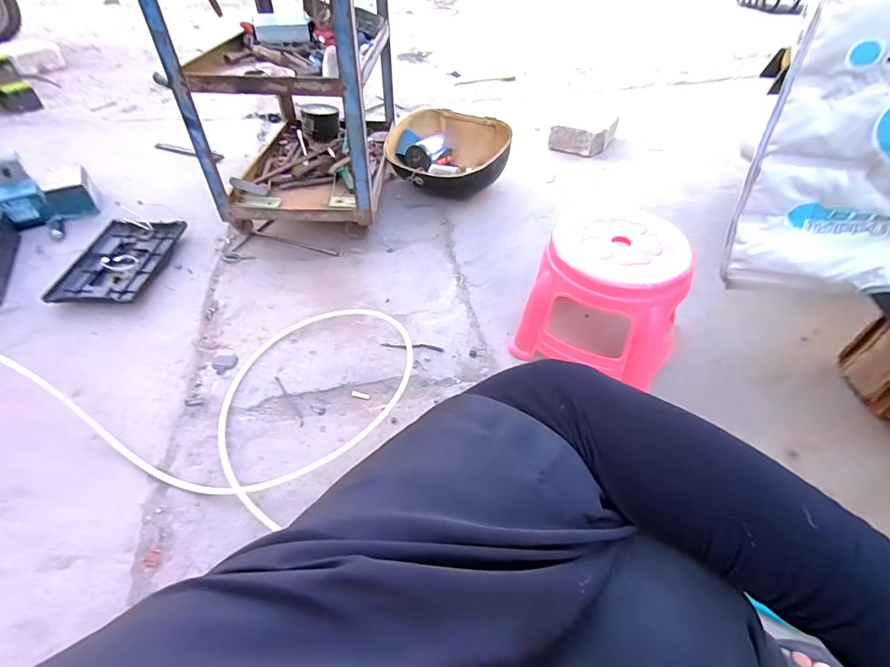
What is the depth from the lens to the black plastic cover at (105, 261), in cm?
110.6
